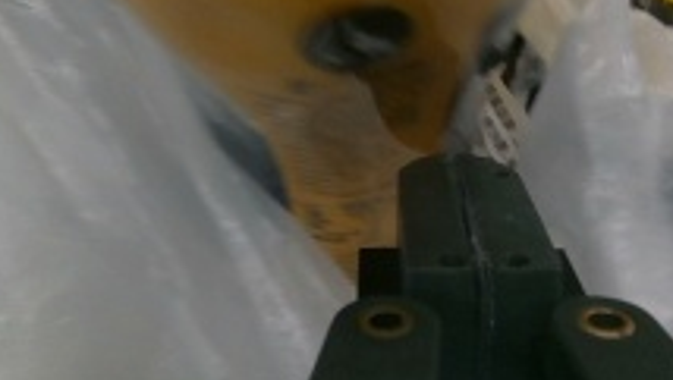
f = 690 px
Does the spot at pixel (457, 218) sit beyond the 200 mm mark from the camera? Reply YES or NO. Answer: NO
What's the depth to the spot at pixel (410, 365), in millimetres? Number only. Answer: 64
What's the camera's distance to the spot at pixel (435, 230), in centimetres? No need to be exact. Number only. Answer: 9
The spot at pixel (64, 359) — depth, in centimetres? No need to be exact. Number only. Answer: 17
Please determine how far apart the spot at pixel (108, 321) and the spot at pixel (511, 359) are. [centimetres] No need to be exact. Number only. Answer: 13
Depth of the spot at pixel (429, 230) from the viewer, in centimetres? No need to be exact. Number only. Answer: 9
